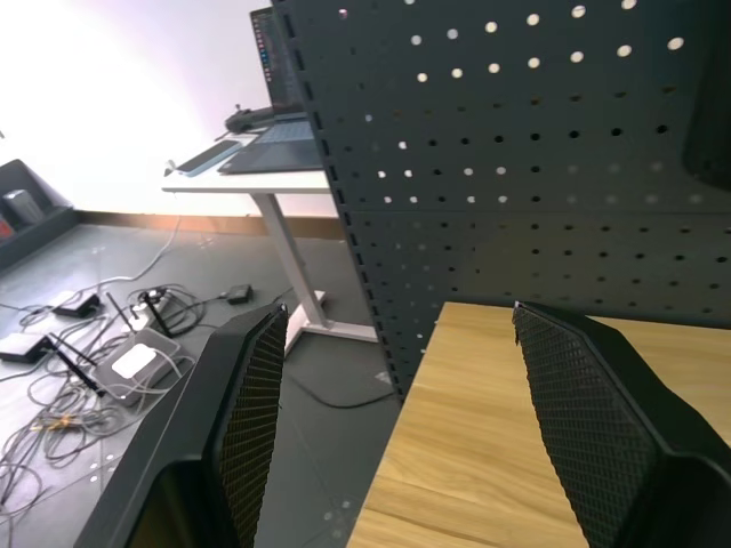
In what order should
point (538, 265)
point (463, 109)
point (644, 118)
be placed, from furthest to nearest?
1. point (538, 265)
2. point (463, 109)
3. point (644, 118)

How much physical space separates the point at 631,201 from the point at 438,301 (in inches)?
7.67

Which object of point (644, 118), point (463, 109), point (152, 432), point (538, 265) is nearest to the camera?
point (152, 432)

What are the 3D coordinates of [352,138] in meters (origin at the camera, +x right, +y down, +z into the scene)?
(-0.011, -0.112, 0.368)

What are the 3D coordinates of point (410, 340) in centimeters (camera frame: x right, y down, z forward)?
(5.1, 7.4, 51.7)

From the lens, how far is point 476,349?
38.1cm

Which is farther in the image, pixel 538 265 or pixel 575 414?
pixel 538 265

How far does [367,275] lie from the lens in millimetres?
476

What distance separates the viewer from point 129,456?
0.061m

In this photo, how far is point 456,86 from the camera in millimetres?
299

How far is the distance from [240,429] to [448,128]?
296 millimetres

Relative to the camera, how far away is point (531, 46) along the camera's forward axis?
0.869ft

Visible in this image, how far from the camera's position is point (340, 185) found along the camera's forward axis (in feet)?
1.350

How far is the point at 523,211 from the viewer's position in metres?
0.339

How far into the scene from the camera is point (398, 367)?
1.892ft

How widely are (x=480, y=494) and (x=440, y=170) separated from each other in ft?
0.755

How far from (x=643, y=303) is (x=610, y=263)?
44 millimetres

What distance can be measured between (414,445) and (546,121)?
238 mm

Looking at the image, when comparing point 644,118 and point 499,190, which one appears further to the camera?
point 499,190

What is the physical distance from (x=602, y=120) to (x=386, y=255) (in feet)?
0.724

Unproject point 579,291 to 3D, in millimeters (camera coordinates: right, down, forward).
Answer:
(172, 13, 361)

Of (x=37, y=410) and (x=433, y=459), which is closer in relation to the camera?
(x=433, y=459)

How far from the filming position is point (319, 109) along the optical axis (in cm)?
36.1
